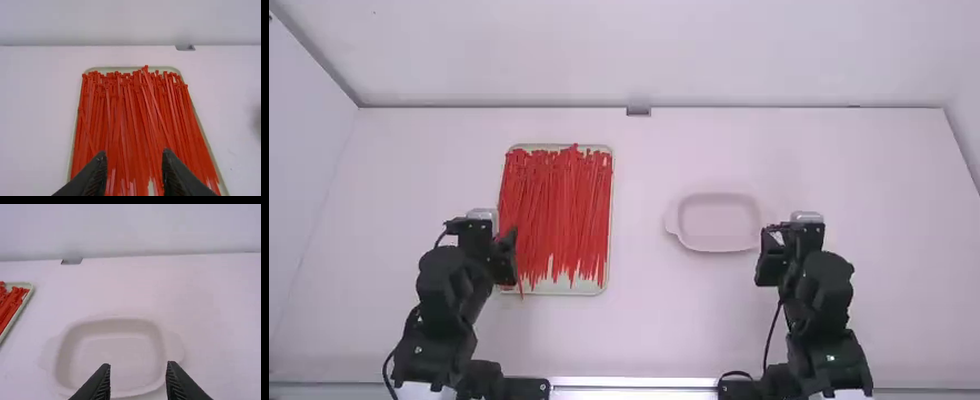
[request] Give the horizontal offset in the image from the fingertips to the white dish located at (113, 351). No need to be exact. Tell me briefly.
[reply] Roughly 50 mm to the left.
[request] How far forward must the end effector still travel before its fingertips draw level with the white dish located at (113, 351)? No need to be exact. Tell me briefly.
[reply] About 186 mm.
